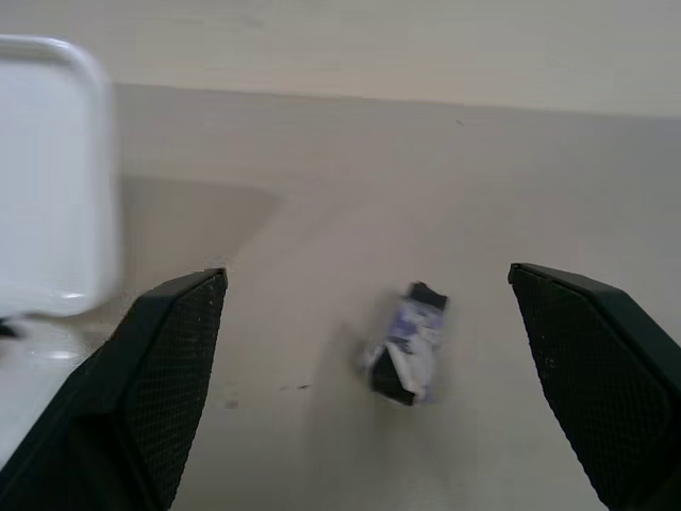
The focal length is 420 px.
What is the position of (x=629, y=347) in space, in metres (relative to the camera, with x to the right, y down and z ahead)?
(0.046, 0.014, 0.064)

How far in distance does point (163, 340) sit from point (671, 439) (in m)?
0.08

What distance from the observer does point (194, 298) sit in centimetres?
8.2

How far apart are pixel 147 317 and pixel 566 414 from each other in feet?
0.26

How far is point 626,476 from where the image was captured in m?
0.06

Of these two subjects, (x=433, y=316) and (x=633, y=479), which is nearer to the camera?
(x=633, y=479)

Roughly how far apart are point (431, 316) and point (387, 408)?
3.7cm

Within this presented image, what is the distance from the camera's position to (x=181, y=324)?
74 millimetres

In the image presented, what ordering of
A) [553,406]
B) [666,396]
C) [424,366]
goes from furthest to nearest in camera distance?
[424,366], [553,406], [666,396]

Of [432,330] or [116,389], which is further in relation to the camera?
[432,330]

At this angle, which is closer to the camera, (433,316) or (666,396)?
(666,396)

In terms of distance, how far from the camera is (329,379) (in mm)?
152

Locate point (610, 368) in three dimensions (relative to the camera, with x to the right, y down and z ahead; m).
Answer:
(0.045, 0.018, 0.067)

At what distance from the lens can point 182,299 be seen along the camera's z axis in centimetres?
7.6

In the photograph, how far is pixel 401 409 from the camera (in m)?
0.14

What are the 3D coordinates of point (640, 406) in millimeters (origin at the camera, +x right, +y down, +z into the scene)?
(45, 22, 61)

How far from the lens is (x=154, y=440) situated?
6.4 cm

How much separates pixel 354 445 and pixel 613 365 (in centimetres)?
9.2

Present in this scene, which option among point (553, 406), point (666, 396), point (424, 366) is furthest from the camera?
point (424, 366)

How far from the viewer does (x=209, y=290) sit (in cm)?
9.2

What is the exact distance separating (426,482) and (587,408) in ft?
0.23

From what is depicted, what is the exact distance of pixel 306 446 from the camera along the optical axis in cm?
13.6
